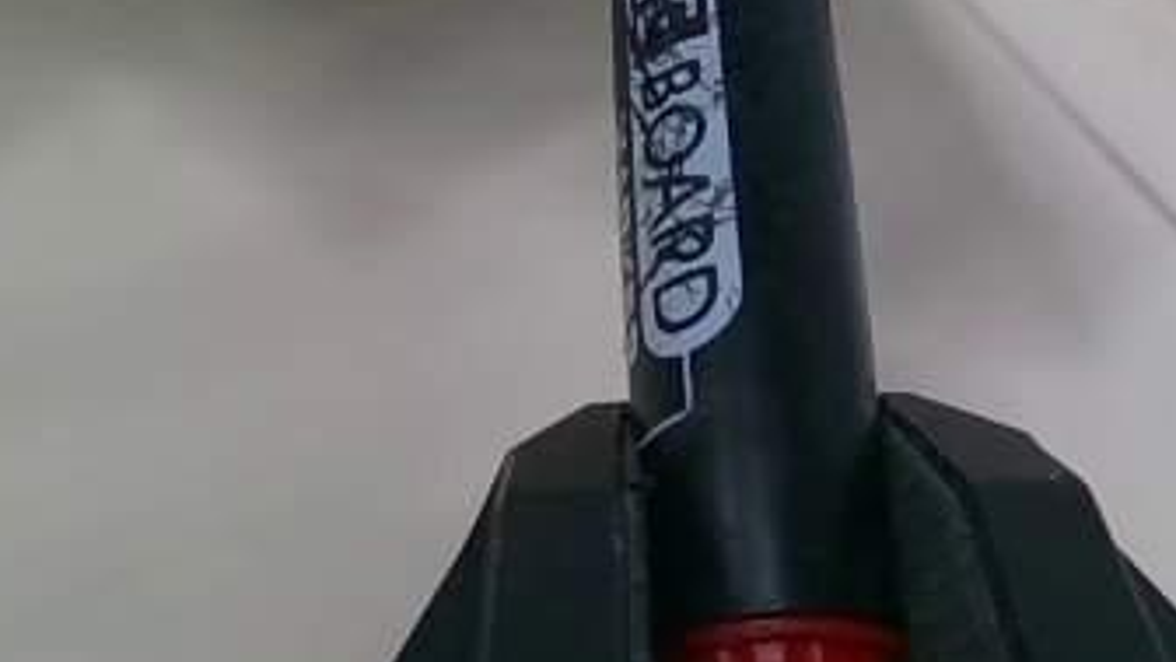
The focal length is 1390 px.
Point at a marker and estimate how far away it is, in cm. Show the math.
Pixel: (743, 264)
Opposite edges: (621, 160), (844, 141)
Apparent span = √((844 - 621)² + (160 - 141)²) = 224 px
Real span ≈ 1.6 cm
Depth = focal length · real span / apparent span = 1390 · 1.6 / 224 = 9.9 cm
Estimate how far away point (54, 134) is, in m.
0.190
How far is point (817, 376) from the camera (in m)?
0.091
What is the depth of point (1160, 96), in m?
0.298
